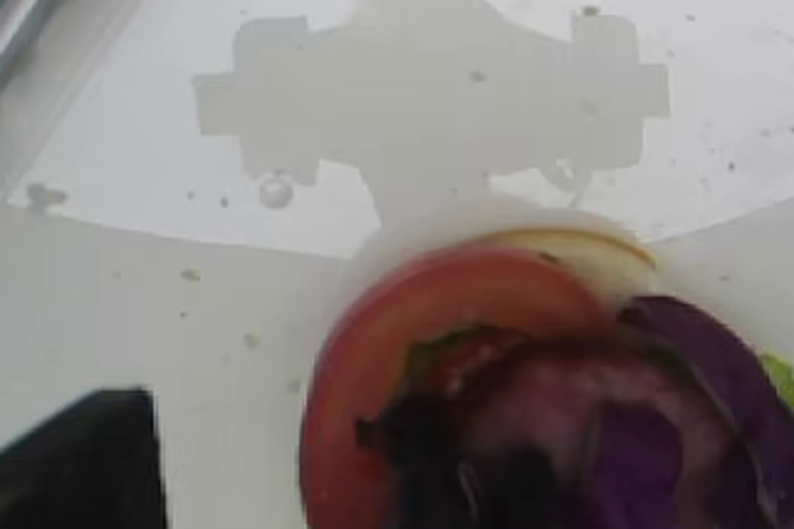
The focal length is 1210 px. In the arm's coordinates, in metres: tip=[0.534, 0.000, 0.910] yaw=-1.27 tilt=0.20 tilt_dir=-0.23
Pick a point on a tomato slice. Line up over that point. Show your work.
Tomato slice: pixel (495, 285)
Spot straight below the gripper: (521, 230)
Error right in the picture ≈ -0.005 m
Error up in the picture ≈ -0.007 m
Picture right, in the arm's axes = (cos(yaw), sin(yaw)) = (cos(-1.27), sin(-1.27)) = (0.296, -0.955)
Picture up, in the arm's axes = (-sin(yaw), cos(yaw)) = (0.955, 0.296)
Move = error right × picture right + error up × picture up = -0.005 × (0.296, -0.955) + (-0.007) × (0.955, 0.296) = (-0.008, 0.003) m
Goal = tip + move = (0.534, 0.000) + (-0.008, 0.003) = (0.526, 0.003) m
Length of the move = √((-0.008)² + 0.003²) = 0.009 m
Lined up already (within 0.02 m)? 0.009 < 0.02, so yes
